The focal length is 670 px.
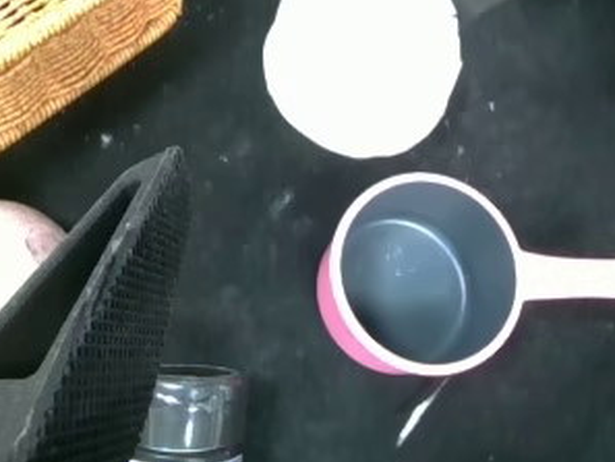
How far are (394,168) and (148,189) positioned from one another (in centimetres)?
25.8

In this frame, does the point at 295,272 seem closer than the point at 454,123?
Yes

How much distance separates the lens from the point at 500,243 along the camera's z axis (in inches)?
11.76

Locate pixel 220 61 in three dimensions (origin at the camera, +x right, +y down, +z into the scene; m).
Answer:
(-0.045, -0.090, 0.355)

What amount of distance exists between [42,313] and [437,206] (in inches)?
9.74

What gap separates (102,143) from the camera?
0.334 m

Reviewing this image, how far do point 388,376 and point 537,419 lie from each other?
79 millimetres

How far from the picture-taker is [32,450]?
7.3cm

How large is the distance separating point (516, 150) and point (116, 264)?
31.3 centimetres

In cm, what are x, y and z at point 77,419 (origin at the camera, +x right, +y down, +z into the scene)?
(-2.6, 2.2, 8.3)

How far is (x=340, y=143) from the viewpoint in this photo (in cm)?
34.8

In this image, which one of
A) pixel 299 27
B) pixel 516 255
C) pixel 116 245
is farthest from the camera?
pixel 299 27

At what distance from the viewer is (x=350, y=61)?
326mm

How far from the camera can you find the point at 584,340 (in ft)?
1.129

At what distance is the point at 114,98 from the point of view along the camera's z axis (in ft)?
1.118

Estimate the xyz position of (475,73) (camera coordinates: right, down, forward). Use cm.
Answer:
(9.8, -9.2, 37.8)

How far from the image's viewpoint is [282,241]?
13.16 inches

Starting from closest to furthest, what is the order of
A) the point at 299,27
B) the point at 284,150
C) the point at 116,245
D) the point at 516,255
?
the point at 116,245
the point at 516,255
the point at 299,27
the point at 284,150

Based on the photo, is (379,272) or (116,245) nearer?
(116,245)

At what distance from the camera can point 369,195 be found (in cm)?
28.8

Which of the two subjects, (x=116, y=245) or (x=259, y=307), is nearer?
(x=116, y=245)

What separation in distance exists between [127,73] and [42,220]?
3.85 inches

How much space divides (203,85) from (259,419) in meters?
0.167
